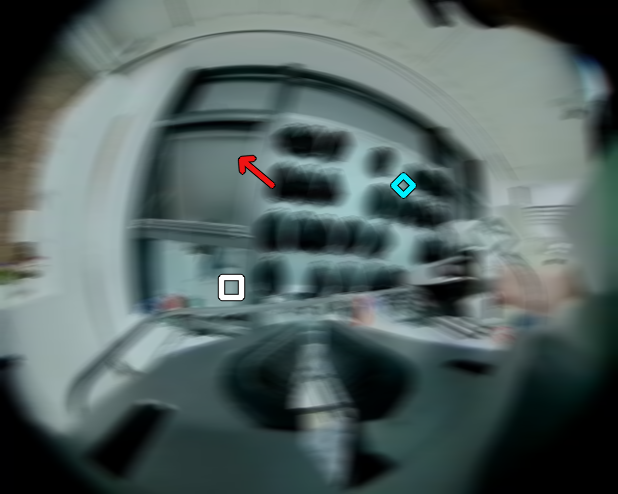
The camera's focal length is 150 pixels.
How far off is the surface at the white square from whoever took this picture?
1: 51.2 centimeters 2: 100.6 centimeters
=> 2
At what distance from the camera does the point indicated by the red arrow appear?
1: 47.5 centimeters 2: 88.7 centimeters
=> 2
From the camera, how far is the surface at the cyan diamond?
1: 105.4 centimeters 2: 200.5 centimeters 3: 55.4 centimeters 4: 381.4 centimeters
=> 1
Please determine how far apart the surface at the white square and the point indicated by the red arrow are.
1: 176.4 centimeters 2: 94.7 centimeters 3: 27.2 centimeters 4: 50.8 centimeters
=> 2
